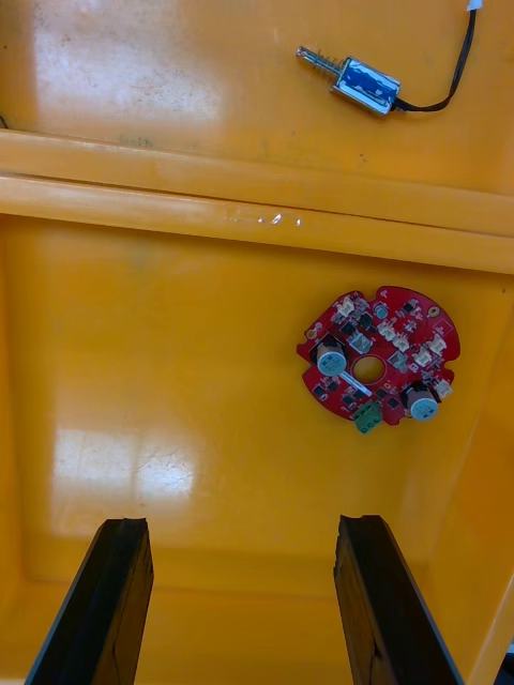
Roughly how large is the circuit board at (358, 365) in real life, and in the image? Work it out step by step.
Real span: about 9.2 cm
Edge pixels: (308, 390), (451, 319)
Apparent span = sqrt((451 - 308)^2 + (390 - 319)^2) = 160 px
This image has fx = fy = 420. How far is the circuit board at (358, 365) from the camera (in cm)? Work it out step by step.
Depth = focal length * real span / apparent span = 420 * 9.2 / 160 = 24.1 cm
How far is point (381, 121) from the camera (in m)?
0.218
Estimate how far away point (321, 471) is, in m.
0.287
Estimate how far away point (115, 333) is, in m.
0.252
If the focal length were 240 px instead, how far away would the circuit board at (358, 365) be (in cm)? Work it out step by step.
Depth = focal length * real span / apparent span = 240 * 9.2 / 160 = 13.8 cm
